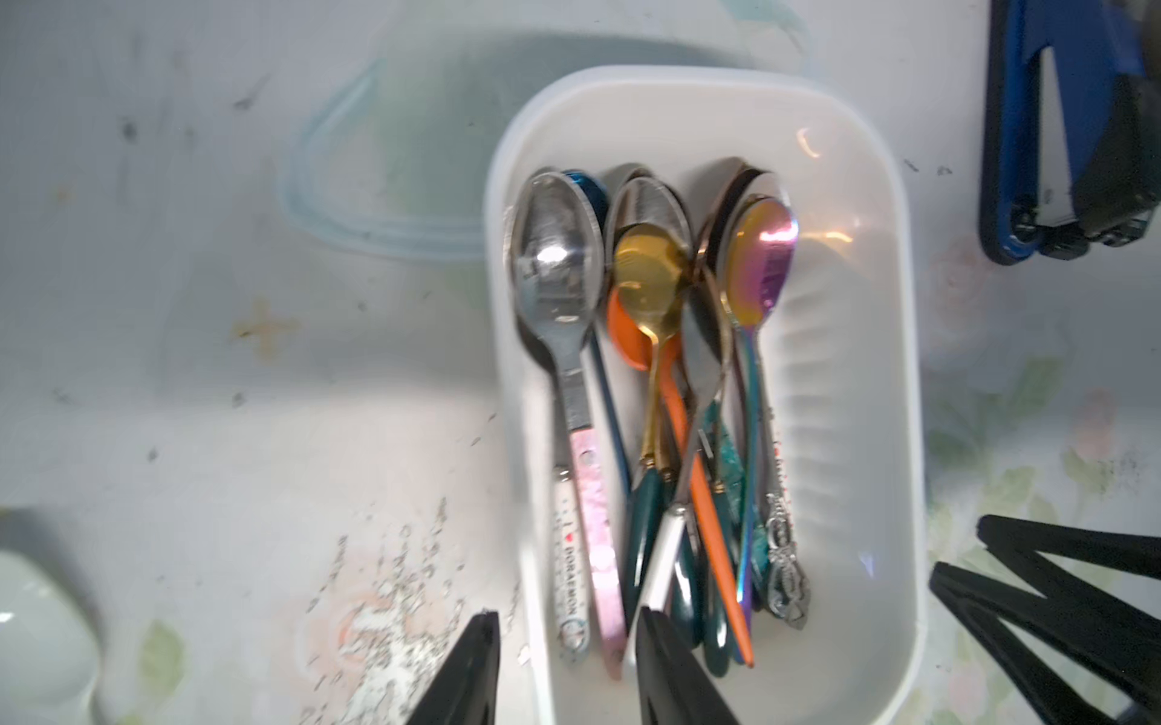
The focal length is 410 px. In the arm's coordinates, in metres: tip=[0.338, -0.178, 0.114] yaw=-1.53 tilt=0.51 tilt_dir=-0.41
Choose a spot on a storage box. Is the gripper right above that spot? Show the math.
Storage box: at (692, 80)
Spot straight below the gripper: (519, 492)
Offset right in the image ≈ 0.052 m
Offset up in the image ≈ 0.147 m
Image right, in the arm's axes = (cos(yaw), sin(yaw)) = (cos(-1.53), sin(-1.53)) = (0.041, -0.999)
Image up, in the arm's axes = (-sin(yaw), cos(yaw)) = (0.999, 0.041)
Move = offset right * image right + offset up * image up = 0.052 * (0.041, -0.999) + 0.147 * (0.999, 0.041) = (0.149, -0.046) m
Goal = tip + move = (0.338, -0.178) + (0.149, -0.046) = (0.487, -0.224) m
Length of the move = sqrt(0.149^2 + (-0.046)^2) = 0.156 m
Lined up (within 0.02 m)? 0.156 >= 0.02, so no
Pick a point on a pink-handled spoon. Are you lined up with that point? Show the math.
Pink-handled spoon: at (568, 352)
Spot straight below the gripper: (519, 492)
Offset right in the image ≈ 0.019 m
Offset up in the image ≈ 0.062 m
Image right, in the arm's axes = (cos(yaw), sin(yaw)) = (cos(-1.53), sin(-1.53)) = (0.041, -0.999)
Image up, in the arm's axes = (-sin(yaw), cos(yaw)) = (0.999, 0.041)
Move = offset right * image right + offset up * image up = 0.019 * (0.041, -0.999) + 0.062 * (0.999, 0.041) = (0.063, -0.016) m
Goal = tip + move = (0.338, -0.178) + (0.063, -0.016) = (0.401, -0.194) m
Length of the move = sqrt(0.063^2 + (-0.016)^2) = 0.065 m
Lined up (within 0.02 m)? 0.065 >= 0.02, so no
